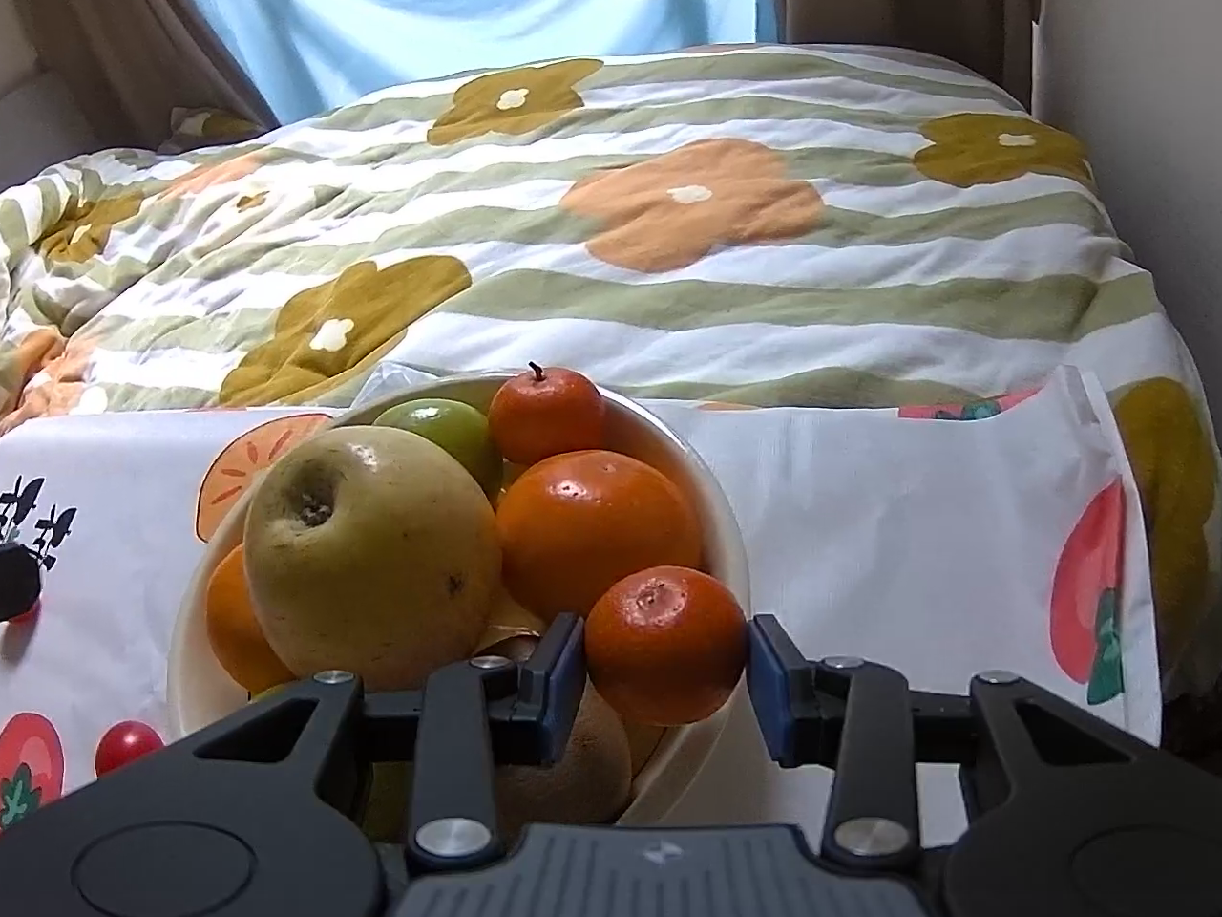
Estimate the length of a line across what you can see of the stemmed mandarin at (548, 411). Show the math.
True span ≈ 3.9 cm
Opposite edges: (490, 426), (603, 398)
Span in the image = sqrt((603 - 490)^2 + (426 - 398)^2) = 116 px
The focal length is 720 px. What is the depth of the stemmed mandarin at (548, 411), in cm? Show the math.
Depth = focal length * true span / span in the image = 720 * 3.9 / 116 = 24.2 cm
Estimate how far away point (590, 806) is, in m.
0.16
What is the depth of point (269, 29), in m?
1.27
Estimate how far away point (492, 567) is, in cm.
17.9
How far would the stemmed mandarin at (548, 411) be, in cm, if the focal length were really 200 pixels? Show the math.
Depth = focal length * true span / span in the image = 200 * 3.9 / 116 = 6.7 cm
